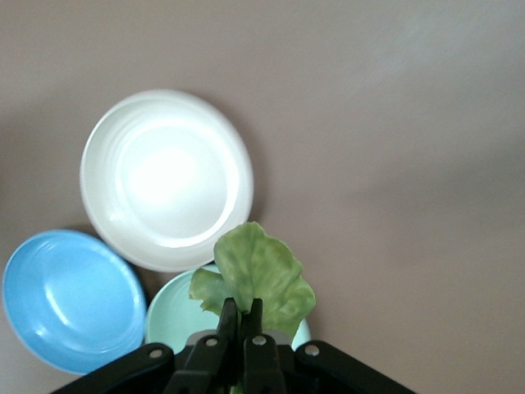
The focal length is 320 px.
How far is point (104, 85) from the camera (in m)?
0.359
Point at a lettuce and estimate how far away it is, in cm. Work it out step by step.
Pixel: (257, 266)
Opposite edges: (214, 254), (302, 318)
Span in pixels = √((302 − 214)² + (318 − 254)²) = 109 px
Actual span ≈ 6.0 cm
Distance = focal length × actual span ÷ span in pixels = 320 × 6.0 ÷ 109 = 17.6 cm
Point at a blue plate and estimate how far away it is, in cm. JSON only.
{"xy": [75, 303], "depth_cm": 42.3}
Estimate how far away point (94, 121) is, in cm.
37.0
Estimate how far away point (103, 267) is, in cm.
40.2
